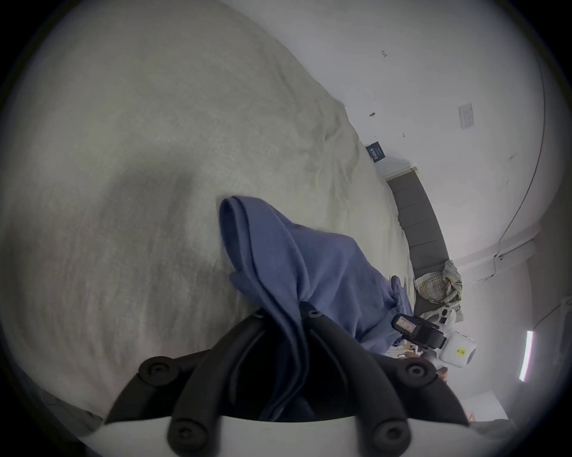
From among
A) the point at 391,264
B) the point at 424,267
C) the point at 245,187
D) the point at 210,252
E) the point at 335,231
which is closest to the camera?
the point at 210,252

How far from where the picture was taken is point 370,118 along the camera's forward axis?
2.954 ft

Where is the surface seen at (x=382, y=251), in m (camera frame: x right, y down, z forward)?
(0.267, 0.064, 0.423)

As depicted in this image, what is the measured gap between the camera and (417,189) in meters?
1.010

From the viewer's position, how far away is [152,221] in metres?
0.066

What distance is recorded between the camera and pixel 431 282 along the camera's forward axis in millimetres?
697

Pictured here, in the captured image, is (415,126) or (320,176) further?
(415,126)

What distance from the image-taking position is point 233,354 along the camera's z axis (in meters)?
0.054

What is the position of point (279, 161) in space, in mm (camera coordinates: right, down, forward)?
(-7, -65, 155)

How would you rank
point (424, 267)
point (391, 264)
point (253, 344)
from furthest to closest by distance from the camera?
1. point (424, 267)
2. point (391, 264)
3. point (253, 344)

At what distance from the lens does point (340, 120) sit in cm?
53.2

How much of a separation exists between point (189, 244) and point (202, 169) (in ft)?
0.153

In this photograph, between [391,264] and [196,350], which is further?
[391,264]

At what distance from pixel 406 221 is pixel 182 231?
128.0 cm

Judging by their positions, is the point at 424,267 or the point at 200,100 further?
the point at 424,267

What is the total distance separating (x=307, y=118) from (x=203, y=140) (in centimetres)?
21.5

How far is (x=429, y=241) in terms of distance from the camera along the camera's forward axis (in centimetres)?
82.2

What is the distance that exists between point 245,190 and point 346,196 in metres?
0.216

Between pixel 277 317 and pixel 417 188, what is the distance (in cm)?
142.1

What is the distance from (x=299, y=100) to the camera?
0.252 metres

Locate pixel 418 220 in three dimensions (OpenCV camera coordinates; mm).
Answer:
(905, -62, 931)

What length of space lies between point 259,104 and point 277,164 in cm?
8.2

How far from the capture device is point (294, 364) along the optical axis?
7.5 cm
